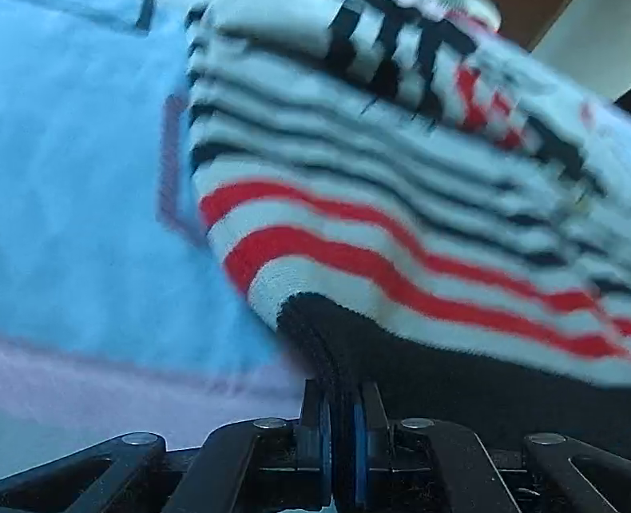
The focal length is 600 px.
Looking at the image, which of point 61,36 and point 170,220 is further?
point 61,36

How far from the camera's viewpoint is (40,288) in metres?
0.16

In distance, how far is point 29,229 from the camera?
0.17 metres

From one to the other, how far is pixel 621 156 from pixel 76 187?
64.1 centimetres

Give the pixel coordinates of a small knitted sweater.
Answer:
(421, 212)

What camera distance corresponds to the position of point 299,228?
0.728 ft

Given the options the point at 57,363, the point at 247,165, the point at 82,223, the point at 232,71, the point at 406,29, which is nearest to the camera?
the point at 57,363

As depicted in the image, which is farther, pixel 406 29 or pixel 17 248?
pixel 406 29

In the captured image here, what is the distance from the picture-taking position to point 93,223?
0.613ft

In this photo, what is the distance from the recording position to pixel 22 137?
196mm

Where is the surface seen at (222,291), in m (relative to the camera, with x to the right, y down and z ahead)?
(-0.030, 0.011, 0.194)

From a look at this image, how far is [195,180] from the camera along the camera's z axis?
0.739 ft

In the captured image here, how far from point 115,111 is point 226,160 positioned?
0.05m

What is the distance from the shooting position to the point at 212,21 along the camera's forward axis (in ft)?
1.08

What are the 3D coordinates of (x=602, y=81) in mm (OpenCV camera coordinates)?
(1696, -1049, 3173)

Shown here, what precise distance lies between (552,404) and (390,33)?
1.129 feet

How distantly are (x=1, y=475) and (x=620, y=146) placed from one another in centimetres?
74.4

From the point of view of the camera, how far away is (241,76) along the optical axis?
300mm
